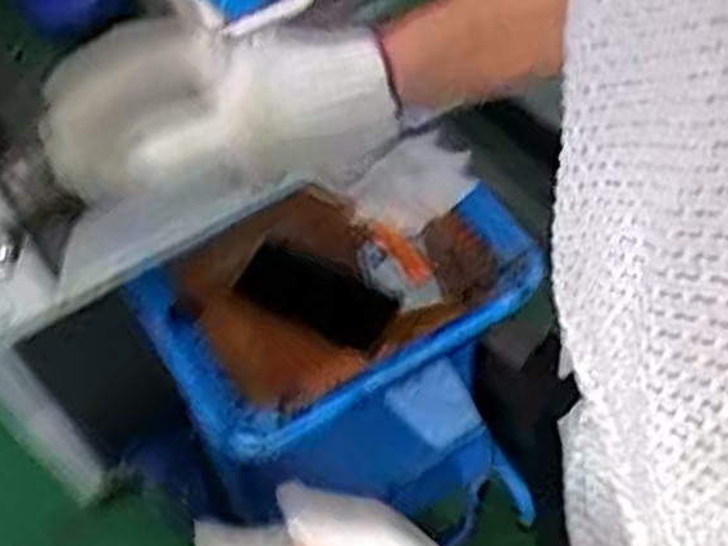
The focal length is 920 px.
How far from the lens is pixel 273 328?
925 mm

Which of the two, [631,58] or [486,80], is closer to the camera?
[631,58]

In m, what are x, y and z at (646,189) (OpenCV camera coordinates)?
(0.102, -0.030, 0.337)

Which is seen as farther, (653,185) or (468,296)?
(468,296)

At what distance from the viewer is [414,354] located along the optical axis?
894mm

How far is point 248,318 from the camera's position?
2.963 ft

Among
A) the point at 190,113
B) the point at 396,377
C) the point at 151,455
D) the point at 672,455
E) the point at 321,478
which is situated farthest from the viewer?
the point at 151,455

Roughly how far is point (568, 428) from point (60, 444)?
941 millimetres

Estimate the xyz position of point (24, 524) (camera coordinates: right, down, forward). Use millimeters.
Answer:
(-498, 370, 1332)

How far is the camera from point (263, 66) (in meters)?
0.46

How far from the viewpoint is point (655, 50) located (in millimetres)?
302

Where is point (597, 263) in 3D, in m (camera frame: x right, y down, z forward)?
(0.095, -0.004, 0.378)

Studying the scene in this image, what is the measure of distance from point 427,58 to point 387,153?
1.522 feet

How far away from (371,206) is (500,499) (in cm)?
57.7

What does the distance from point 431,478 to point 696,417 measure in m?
0.97

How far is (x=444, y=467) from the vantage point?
1.27 m

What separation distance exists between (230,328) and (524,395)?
0.57m

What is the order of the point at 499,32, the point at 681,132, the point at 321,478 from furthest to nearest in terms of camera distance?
the point at 321,478 → the point at 499,32 → the point at 681,132

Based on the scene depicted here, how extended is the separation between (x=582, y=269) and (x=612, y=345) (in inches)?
1.33

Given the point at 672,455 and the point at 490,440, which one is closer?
the point at 672,455

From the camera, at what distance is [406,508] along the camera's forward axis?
127.4 centimetres

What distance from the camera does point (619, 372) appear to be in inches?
14.79

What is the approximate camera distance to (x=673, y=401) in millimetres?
333
